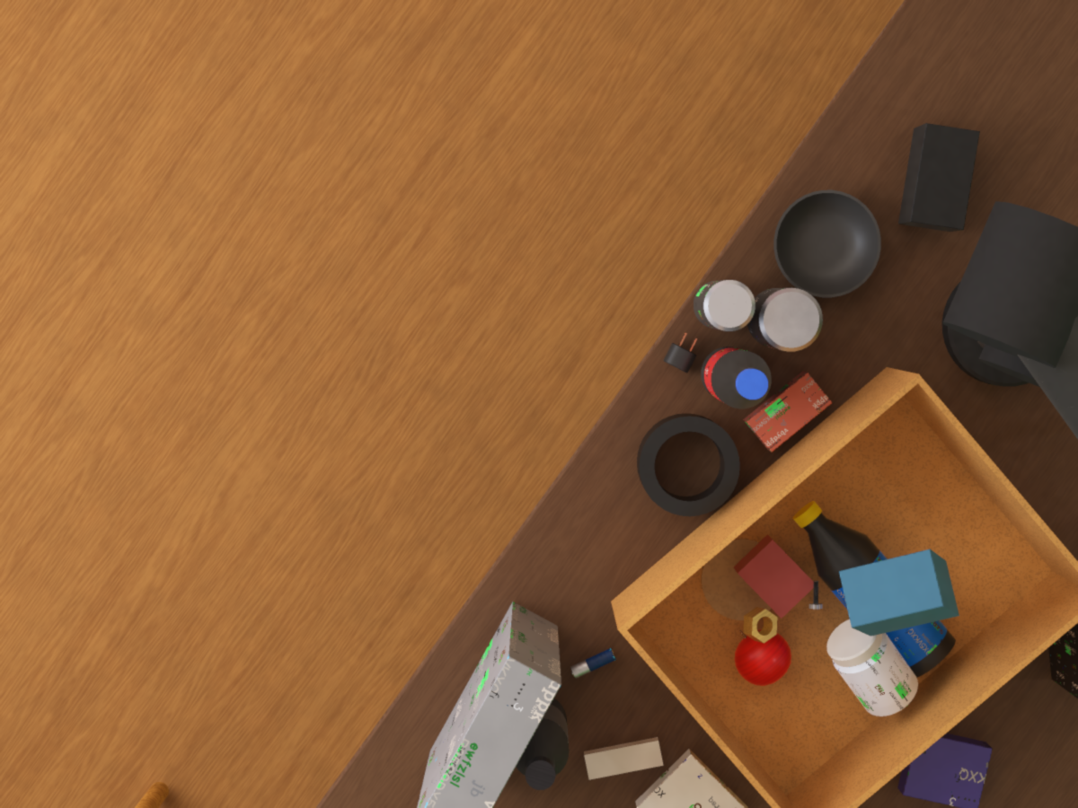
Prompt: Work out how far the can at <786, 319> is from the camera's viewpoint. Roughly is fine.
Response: 1.9 m

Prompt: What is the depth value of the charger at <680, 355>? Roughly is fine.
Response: 2.0 m

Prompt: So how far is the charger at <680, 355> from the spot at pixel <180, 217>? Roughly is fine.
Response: 1.0 m

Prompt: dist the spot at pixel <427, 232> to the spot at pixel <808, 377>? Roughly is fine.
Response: 0.9 m

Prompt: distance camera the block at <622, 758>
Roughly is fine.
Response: 2.0 m

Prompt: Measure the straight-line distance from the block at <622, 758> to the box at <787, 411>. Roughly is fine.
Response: 0.4 m

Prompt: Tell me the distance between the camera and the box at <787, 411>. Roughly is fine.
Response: 2.0 m

